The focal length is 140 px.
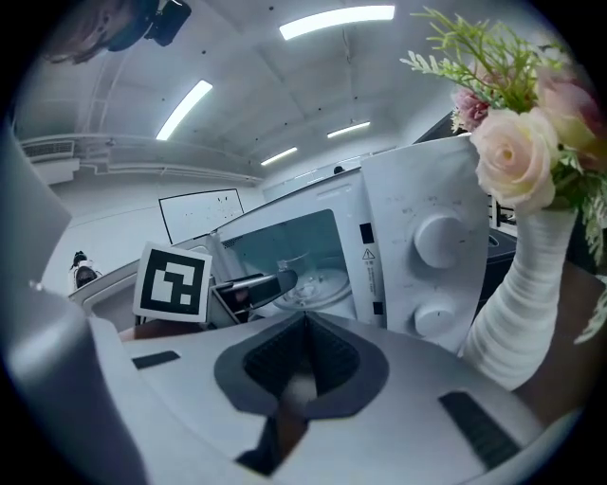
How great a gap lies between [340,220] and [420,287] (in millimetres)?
106

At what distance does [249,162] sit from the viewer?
4.22m

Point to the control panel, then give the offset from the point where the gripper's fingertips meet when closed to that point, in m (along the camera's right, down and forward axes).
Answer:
[432, 242], offset (0.094, -0.053, -0.026)

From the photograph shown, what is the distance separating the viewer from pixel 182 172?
251.7 centimetres

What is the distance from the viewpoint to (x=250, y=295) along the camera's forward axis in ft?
0.48

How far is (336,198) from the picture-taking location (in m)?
0.15

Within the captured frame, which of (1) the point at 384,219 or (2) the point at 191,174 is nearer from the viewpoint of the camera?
(1) the point at 384,219

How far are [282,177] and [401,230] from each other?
5.66 metres

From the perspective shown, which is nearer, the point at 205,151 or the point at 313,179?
the point at 205,151

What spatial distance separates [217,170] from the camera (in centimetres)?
335.3

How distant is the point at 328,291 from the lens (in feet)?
0.98

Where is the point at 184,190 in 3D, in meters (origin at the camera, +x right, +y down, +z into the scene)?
(-2.929, -1.237, 2.724)

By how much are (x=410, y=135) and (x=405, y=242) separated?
5.28 meters

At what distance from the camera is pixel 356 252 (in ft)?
0.53

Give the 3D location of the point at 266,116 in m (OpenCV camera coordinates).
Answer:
(-1.071, -3.355, 3.001)

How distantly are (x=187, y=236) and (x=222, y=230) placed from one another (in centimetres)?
180.4

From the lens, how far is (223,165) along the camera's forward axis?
3.54 meters

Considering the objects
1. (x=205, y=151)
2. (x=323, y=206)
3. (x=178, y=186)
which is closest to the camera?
(x=323, y=206)
